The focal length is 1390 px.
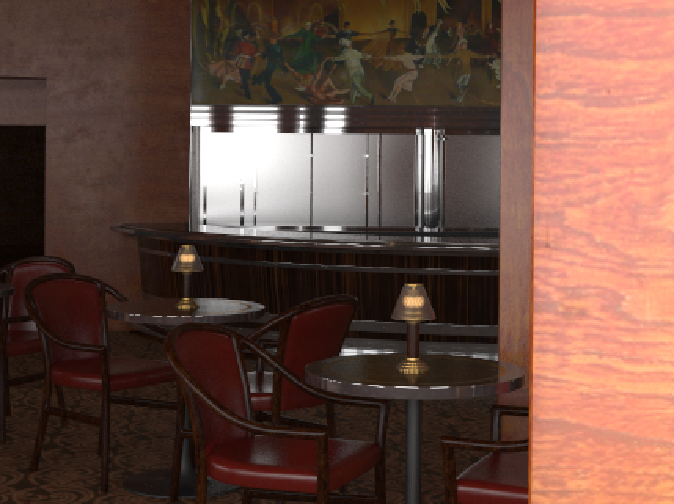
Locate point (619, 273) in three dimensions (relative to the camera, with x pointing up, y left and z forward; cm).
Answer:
(-3, -41, 201)

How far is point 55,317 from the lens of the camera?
598cm

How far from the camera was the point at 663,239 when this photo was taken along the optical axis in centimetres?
200

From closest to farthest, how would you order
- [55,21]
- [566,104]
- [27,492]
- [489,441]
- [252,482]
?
1. [566,104]
2. [489,441]
3. [252,482]
4. [27,492]
5. [55,21]

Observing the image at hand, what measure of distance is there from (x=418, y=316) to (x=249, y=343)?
28.9 inches

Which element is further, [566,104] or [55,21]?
[55,21]

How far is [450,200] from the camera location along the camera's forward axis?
14185 mm

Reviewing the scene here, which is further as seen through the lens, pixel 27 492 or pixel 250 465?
pixel 27 492

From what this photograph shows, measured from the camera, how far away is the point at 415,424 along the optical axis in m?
4.10

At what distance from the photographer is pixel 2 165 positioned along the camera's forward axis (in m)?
26.1

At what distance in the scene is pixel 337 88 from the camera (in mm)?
13834

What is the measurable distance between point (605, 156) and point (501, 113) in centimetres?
247

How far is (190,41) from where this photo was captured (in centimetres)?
1366

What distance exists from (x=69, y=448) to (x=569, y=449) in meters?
4.64

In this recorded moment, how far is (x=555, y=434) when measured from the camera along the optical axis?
204 centimetres

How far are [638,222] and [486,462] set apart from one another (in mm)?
2205

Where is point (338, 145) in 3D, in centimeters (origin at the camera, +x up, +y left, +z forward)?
(109, -2, 1408)

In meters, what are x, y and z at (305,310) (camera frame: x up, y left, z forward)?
(-0.21, 0.12, 5.12)

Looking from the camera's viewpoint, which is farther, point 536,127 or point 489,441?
point 489,441

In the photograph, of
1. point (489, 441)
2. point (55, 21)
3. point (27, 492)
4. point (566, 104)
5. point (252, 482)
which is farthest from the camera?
point (55, 21)

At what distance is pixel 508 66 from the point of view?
444 centimetres

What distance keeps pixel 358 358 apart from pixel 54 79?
971 centimetres

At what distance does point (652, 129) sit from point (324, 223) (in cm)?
1215
